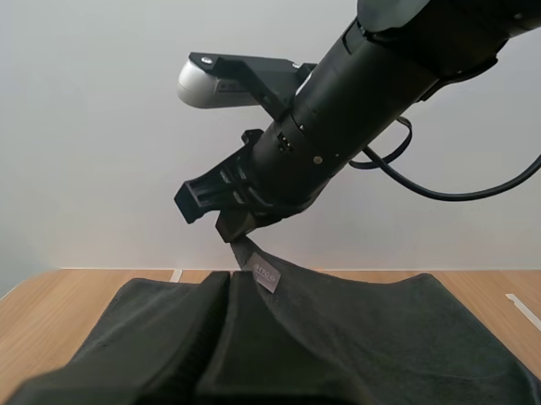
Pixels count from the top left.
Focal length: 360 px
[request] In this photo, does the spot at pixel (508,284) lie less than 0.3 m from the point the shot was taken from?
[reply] No
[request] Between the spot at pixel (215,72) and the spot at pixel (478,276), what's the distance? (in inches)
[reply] 18.5 in
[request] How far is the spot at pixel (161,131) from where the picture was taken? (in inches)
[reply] 17.7 in
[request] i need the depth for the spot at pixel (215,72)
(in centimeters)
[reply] 22.3 cm
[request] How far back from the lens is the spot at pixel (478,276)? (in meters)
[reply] 0.504 m
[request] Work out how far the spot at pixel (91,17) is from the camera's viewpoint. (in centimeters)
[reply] 39.6 cm
